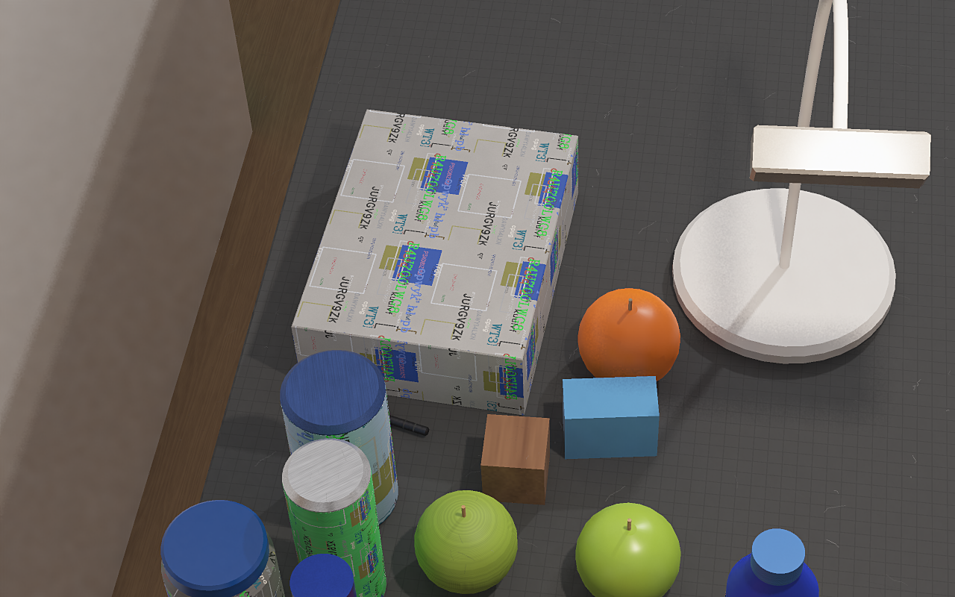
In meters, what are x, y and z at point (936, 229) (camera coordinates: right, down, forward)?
(0.338, -0.051, 1.442)

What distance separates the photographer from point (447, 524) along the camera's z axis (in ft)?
4.01

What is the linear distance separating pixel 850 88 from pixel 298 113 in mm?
1406

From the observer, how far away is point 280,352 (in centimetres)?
139.1

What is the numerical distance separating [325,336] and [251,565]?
8.55 inches

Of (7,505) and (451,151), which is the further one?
(7,505)

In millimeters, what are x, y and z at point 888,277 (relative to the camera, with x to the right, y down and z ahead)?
(292, -15, 1391)

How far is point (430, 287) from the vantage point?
134.1 centimetres

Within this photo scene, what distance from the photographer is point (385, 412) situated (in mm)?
1223

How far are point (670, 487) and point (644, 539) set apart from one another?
10.1 cm

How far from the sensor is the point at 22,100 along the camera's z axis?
6.193ft

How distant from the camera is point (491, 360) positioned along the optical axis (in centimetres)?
130.6

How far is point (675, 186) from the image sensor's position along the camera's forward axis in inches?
58.20

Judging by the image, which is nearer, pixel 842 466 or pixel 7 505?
pixel 842 466

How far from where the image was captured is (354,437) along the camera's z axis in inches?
47.48

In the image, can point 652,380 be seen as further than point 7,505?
No

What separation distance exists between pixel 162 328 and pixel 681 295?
1174 mm

